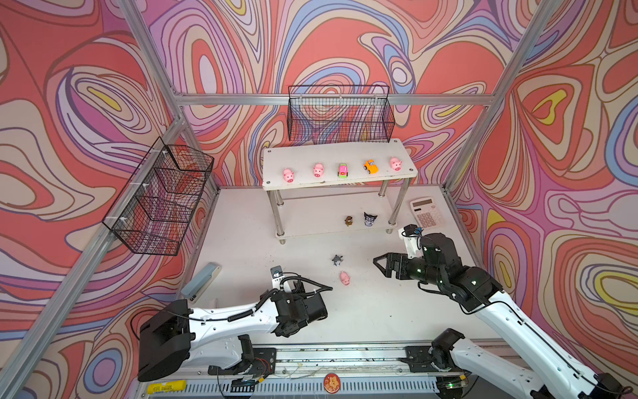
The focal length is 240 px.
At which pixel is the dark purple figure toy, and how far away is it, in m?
(369, 219), 0.959 m
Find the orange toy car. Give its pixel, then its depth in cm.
(369, 166), 77.7 cm
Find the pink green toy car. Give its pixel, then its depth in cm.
(342, 173), 74.9 cm
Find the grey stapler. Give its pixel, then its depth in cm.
(199, 284), 85.6 cm
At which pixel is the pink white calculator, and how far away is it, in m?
(426, 212), 1.104 m
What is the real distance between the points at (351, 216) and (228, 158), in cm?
63.1
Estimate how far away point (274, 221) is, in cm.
91.0
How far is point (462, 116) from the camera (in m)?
0.99
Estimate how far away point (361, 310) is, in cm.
85.1
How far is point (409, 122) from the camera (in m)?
1.02
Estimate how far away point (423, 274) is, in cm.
59.7
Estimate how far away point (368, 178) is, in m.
0.78
